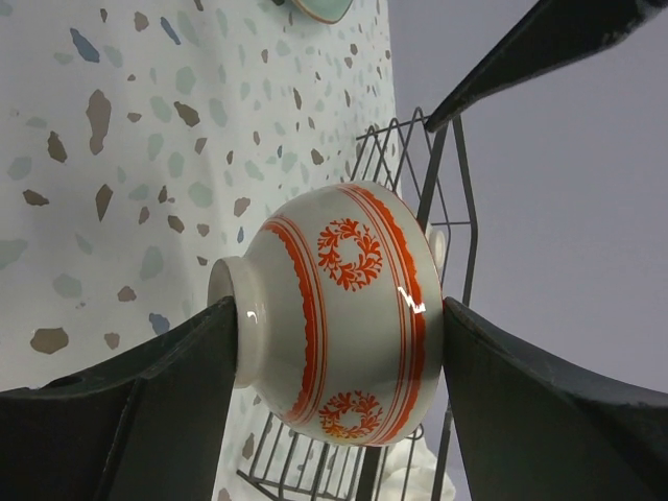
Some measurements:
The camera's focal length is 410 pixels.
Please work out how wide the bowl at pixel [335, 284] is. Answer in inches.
Approx. 2.7 in
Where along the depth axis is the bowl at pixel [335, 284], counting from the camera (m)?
Approx. 0.126 m
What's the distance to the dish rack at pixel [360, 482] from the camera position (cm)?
Approx. 24.4 cm
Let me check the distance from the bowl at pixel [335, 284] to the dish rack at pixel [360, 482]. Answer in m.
Approx. 0.174 m
